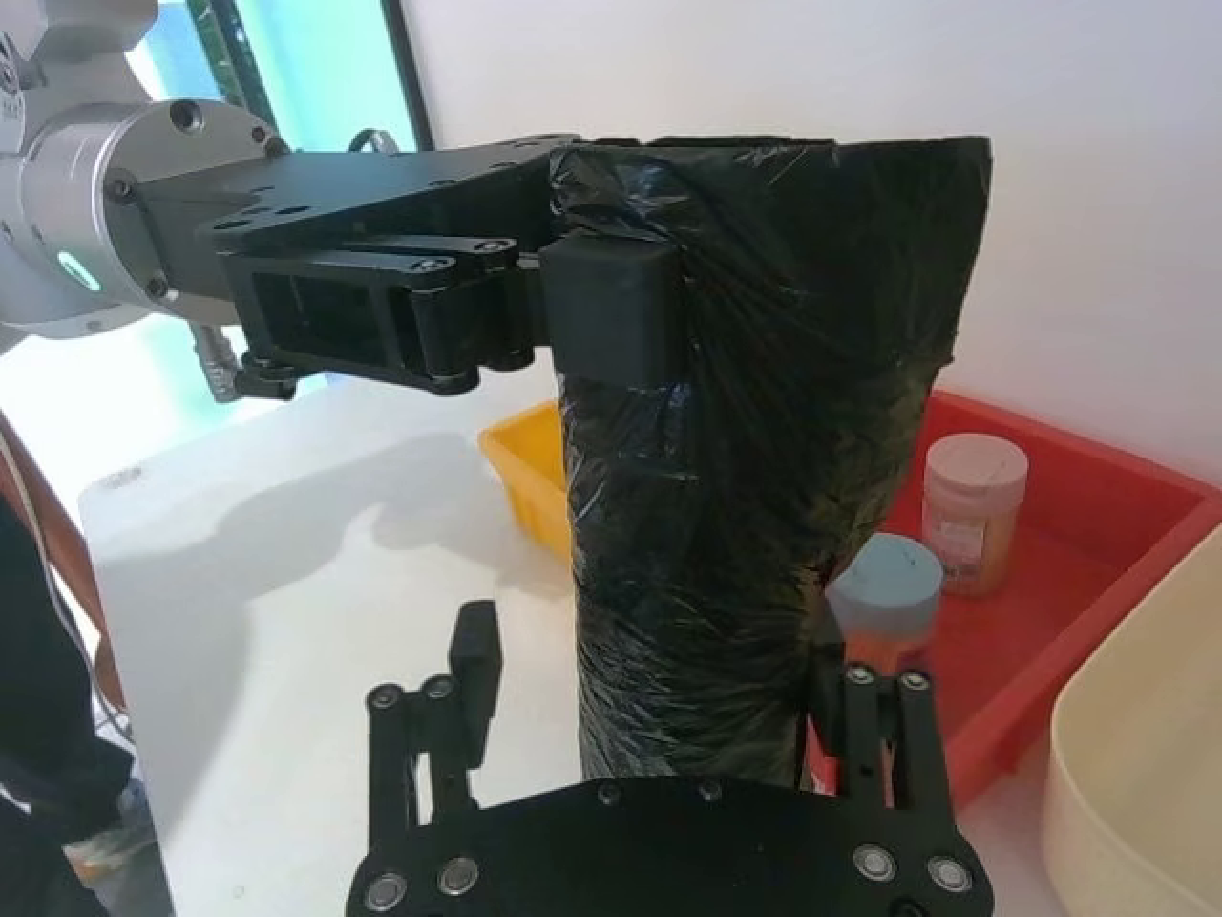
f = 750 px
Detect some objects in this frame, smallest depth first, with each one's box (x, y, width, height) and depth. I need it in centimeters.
- cream plastic bin: [1043, 529, 179, 388]; 31.2 cm
- plastic jar: [827, 535, 116, 139]; 31.9 cm
- plastic jar: [922, 434, 107, 162]; 37.9 cm
- red plastic tray: [884, 392, 338, 414]; 41.6 cm
- yellow plastic container: [479, 401, 92, 163]; 53.3 cm

